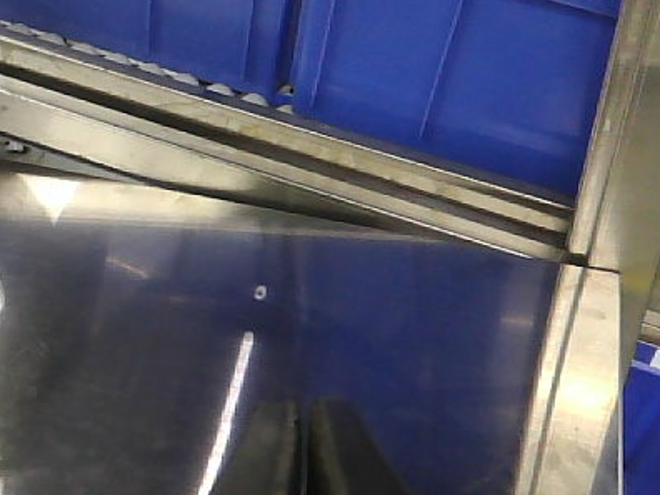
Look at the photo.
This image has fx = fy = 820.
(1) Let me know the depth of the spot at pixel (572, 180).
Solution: It's roughly 70.1 centimetres from the lens.
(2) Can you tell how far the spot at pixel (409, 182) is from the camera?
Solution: 69.0 centimetres from the camera.
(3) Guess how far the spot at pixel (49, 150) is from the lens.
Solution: Approximately 74.3 centimetres.
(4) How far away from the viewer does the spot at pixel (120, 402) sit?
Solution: Its depth is about 46.4 centimetres.
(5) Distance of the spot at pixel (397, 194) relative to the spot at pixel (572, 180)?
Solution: 14.8 centimetres or so.
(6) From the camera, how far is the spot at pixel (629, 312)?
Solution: 63.4 centimetres from the camera.
